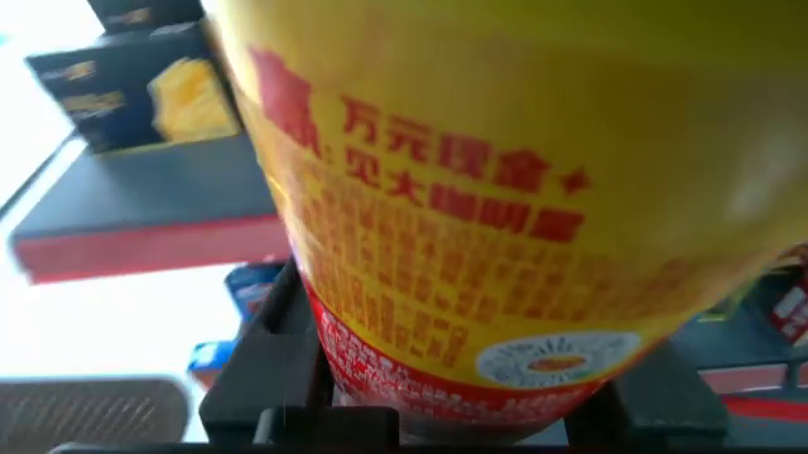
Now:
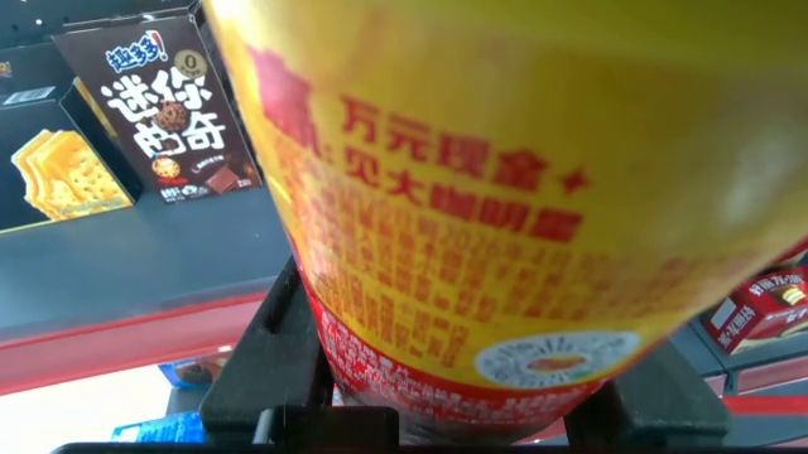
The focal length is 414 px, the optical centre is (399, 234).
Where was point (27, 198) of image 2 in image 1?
[157, 121]
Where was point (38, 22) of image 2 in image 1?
out of view
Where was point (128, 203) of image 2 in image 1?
[232, 133]
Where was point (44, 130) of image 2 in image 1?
[182, 58]
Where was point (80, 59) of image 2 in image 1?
out of view
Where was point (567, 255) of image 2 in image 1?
on the gripper
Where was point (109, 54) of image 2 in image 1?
out of view
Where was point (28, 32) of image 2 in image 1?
out of view
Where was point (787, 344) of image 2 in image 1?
out of view
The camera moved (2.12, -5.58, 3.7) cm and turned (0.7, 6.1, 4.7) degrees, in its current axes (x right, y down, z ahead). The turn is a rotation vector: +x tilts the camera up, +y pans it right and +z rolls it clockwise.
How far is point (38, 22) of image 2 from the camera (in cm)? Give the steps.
Same point in image 1: out of view, so can't triangulate
Depth by eye ≈ 40.1 cm
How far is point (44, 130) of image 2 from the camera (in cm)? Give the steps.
Same point in image 1: (182, 58)
Lens distortion: small
Corrected for the turn = (182, 58) rotated by (-0.7, -6.1, -4.7) degrees = (109, 74)
Parallax in x = 109 - 44 = 65 px
Pixels from centre = 109 - 399 = -290 px
Depth = (focal length · move right - pixels from centre · move ahead) / parallax = (414 · 2.12 - (-290) · 3.7) / 65 = (877.68 - (-1073)) / 65 = 1950.68 / 65 = 30.0 cm
